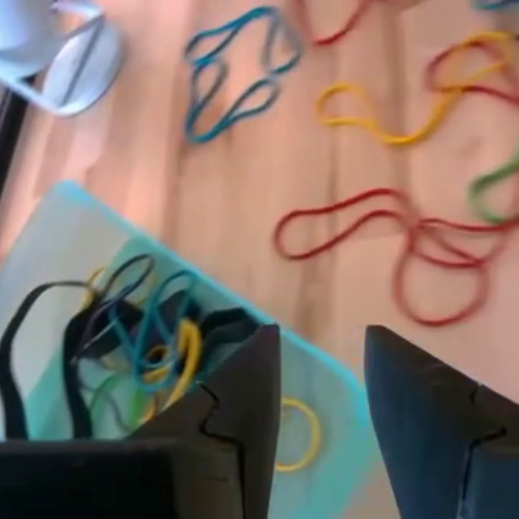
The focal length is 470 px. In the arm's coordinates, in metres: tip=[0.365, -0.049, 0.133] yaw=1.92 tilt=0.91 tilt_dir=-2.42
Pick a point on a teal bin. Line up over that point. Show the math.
Teal bin: pixel (77, 238)
Going straight down, the gripper lands at: (423, 422)
Offset right in the image ≈ -0.212 m
Offset up in the image ≈ 0.133 m
Image right, in the arm's axes = (cos(yaw), sin(yaw)) = (cos(1.92), sin(1.92)) = (-0.342, 0.940)
Image up, in the arm's axes = (-sin(yaw), cos(yaw)) = (-0.940, -0.342)
Move = offset right * image right + offset up * image up = -0.212 * (-0.342, 0.940) + 0.133 * (-0.940, -0.342) = (-0.053, -0.245) m
Target = tip + move = (0.365, -0.049) + (-0.053, -0.245) = (0.312, -0.294) m
Distance to move = sqrt((-0.053)^2 + (-0.245)^2) = 0.251 m
Lined up already (within 0.02 m)? 0.251 >= 0.02, so no
